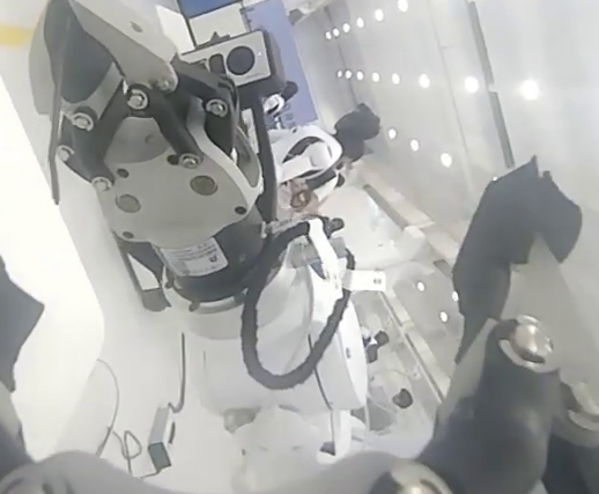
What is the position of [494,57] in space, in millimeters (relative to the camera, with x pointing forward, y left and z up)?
(5996, -2213, 2241)

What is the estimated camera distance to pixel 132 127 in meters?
0.208

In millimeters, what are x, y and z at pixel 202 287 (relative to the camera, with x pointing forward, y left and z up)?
(254, 49, -18)

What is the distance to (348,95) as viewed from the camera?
717.6 cm

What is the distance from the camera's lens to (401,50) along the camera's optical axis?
704.2cm

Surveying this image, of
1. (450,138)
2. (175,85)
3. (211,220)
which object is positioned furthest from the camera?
(450,138)

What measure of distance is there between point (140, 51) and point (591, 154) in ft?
19.706

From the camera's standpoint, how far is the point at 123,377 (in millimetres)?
2307

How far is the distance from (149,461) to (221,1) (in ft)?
17.050

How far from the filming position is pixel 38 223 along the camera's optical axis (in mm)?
636

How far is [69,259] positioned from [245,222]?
0.541 metres

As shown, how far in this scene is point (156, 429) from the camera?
2.488 meters

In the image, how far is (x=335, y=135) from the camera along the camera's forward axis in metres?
2.803

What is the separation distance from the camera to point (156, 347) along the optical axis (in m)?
2.780

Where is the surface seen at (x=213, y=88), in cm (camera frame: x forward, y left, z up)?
(20.0, 3.6, 6.6)

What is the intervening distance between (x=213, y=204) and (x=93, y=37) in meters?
0.086

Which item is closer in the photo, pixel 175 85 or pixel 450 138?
pixel 175 85

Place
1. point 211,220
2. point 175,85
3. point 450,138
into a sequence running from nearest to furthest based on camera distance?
1. point 175,85
2. point 211,220
3. point 450,138

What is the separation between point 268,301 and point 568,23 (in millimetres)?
5840

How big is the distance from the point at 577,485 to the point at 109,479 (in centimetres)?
6.9

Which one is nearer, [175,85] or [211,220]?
[175,85]

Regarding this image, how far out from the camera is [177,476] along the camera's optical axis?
8.554 ft

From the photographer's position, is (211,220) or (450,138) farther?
(450,138)
